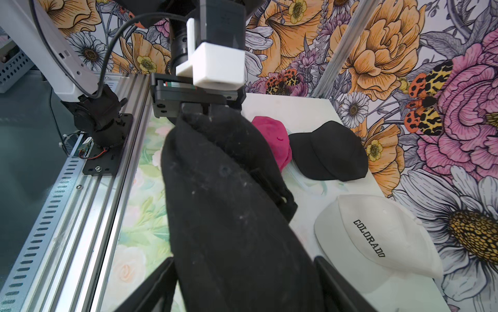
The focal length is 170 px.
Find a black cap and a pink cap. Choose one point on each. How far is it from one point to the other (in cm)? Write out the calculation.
Black cap: at (329, 155), depth ≈ 51.7 cm
Pink cap: at (270, 127), depth ≈ 49.9 cm
Gap across the image ≈ 19.3 cm
Depth gap = 51.7 - 49.9 = 1.8 cm
Total distance = sqrt(gap across the image^2 + depth gap^2) = sqrt(19.3^2 + 1.8^2) = 19.4 cm
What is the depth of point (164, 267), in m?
0.080
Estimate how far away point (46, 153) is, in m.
0.421
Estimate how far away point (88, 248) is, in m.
0.335
